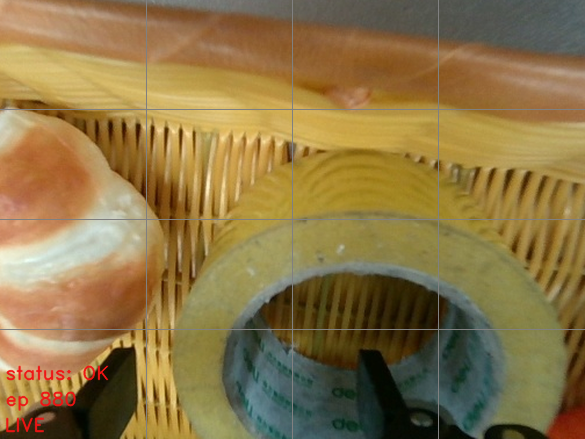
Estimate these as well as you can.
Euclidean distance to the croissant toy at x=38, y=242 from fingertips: 8.8 cm
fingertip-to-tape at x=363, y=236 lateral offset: Right by 3.1 cm
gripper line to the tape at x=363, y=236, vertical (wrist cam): Up by 6.1 cm
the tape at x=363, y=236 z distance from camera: 10.5 cm
